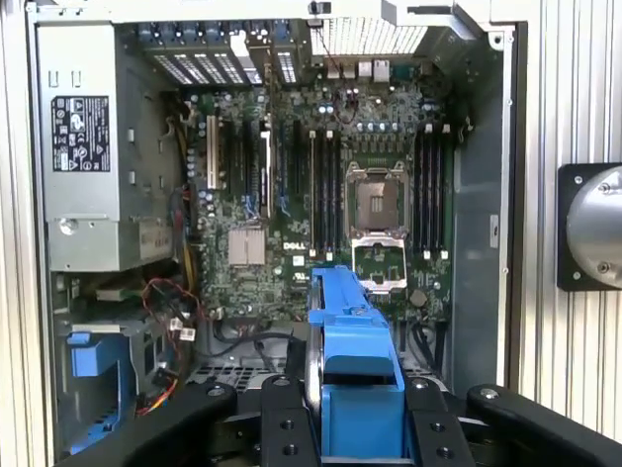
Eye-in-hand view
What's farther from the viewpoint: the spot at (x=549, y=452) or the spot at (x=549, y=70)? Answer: spot at (x=549, y=70)
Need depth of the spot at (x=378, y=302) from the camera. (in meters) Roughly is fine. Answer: 0.49
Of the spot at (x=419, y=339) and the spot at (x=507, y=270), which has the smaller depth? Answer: spot at (x=507, y=270)
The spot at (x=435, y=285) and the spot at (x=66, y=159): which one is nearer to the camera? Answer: spot at (x=66, y=159)
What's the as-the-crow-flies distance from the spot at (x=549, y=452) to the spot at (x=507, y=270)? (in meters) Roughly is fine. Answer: 0.26
